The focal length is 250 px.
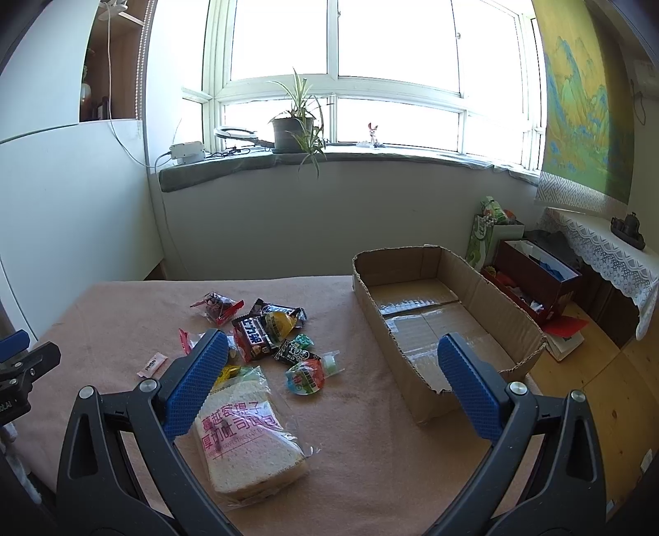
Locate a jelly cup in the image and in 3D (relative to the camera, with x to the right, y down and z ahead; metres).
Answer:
(307, 377), at (-0.024, 0.120, 0.239)

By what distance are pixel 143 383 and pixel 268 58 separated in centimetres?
165.1

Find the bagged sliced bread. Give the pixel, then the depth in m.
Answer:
(247, 437), 0.148 m

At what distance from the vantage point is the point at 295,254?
841 millimetres

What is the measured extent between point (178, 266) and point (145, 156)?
0.418 metres

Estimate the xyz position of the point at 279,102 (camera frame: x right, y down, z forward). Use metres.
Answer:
(-0.294, -0.903, 1.239)

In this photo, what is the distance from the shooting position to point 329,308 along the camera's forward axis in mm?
364

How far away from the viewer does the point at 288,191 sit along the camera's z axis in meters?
0.747

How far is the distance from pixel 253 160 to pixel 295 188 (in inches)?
6.24

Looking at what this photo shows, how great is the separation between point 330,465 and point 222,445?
0.090 metres

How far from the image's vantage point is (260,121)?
1279 mm

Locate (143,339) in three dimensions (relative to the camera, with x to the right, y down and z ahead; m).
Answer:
(-0.273, 0.115, 0.282)

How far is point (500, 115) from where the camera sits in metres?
1.311

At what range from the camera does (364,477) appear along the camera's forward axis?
0.150m

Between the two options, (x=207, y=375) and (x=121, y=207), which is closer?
(x=207, y=375)

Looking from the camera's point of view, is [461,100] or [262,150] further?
[461,100]

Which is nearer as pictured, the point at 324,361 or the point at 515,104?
the point at 324,361

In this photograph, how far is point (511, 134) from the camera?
1.396m

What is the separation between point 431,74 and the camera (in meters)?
1.232

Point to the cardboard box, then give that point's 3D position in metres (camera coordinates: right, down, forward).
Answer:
(416, 396), at (0.074, 0.117, 0.188)
